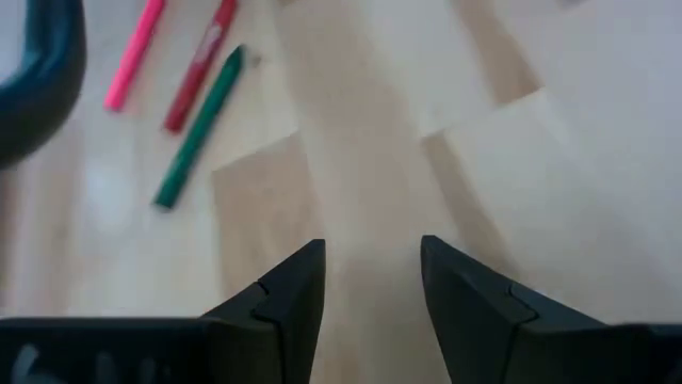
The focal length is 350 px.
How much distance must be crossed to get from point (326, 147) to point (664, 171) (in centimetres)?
9.7

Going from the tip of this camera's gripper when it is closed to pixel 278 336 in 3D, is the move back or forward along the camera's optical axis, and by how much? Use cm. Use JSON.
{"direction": "back", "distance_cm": 5.2}

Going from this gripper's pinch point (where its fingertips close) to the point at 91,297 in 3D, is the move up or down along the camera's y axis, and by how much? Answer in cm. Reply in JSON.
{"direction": "down", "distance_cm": 2.4}

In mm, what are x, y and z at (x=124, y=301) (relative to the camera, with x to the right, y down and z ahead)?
(-89, 43, 138)

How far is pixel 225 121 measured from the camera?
0.15m

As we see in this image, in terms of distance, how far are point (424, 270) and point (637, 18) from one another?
3.80 inches

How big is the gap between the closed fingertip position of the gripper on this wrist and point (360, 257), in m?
0.005

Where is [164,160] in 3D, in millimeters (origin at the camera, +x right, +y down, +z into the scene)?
(-79, -16, 152)

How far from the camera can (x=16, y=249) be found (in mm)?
172

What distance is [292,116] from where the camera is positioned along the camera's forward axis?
0.13 m

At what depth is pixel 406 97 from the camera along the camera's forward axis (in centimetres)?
12.0

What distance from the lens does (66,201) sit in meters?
0.17

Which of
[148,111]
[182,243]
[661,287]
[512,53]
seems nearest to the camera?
[661,287]

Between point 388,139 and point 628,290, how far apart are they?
0.08m

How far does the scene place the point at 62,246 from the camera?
161mm

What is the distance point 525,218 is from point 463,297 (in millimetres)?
36

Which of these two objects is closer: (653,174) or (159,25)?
(653,174)

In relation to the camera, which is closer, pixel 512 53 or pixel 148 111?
pixel 512 53

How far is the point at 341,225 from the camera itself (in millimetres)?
115

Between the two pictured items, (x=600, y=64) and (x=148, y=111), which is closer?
(x=600, y=64)

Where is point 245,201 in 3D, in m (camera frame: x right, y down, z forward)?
(-0.037, 0.002, 0.131)

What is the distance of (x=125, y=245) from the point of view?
0.15 m

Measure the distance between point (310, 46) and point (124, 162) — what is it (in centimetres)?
10.3

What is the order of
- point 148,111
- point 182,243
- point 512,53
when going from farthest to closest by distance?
point 148,111, point 182,243, point 512,53

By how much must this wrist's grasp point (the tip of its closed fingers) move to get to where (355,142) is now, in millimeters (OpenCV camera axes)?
(-6, -38, 12)

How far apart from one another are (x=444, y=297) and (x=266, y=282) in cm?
4.4

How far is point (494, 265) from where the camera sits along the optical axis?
0.10 meters
